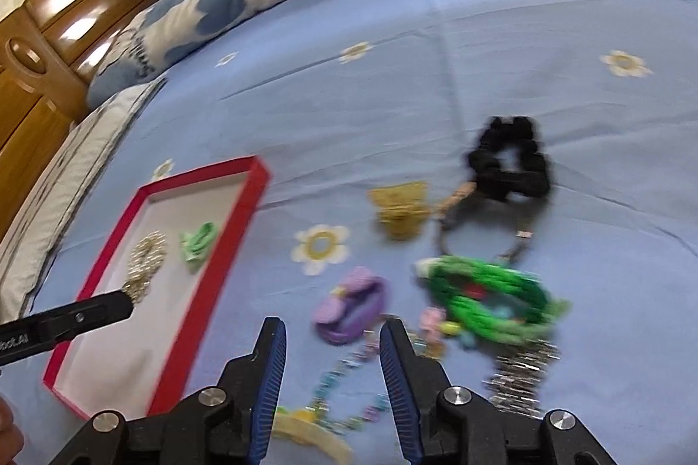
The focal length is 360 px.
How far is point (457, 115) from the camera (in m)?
0.286
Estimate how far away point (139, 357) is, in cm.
28.4
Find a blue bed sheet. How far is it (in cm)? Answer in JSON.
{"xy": [584, 114], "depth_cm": 22.5}
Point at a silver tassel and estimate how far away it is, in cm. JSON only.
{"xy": [519, 376], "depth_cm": 15.4}
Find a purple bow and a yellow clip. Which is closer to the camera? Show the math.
Purple bow: at (352, 311), depth ≈ 22.2 cm
Yellow clip: at (314, 431), depth ≈ 17.7 cm
Comparison: 17.7 < 22.2
Closer: yellow clip
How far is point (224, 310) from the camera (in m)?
0.274
